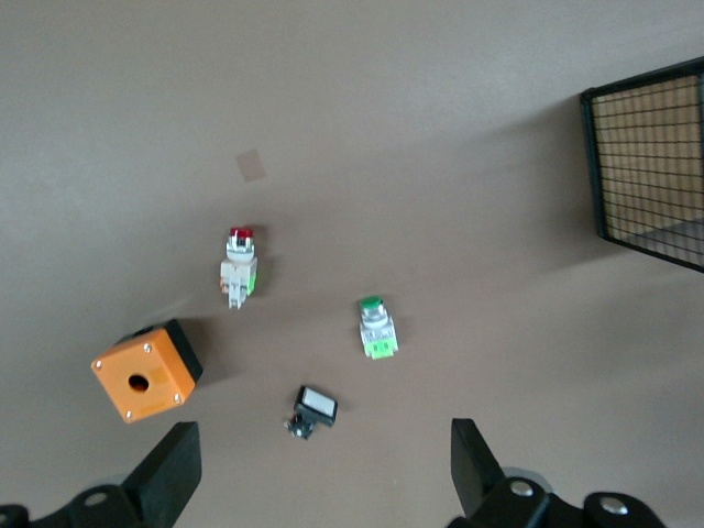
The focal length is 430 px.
### In the image, is the small black switch up or down from the red button seen at x=238, y=267?
down

### Down or up in the picture: which way must the green-capped button seen at x=376, y=328 go to end up at the small black switch?
down

### Move the red button seen at x=238, y=267, not the camera: which way, horizontally, gets it centred in the image?
right

### is the red button seen at x=238, y=267 narrow enough for a gripper opening of 59 mm? Return a boolean.
true

### In this image, would the green-capped button seen at x=376, y=328 be right or left of the red button seen at x=238, y=267?
right

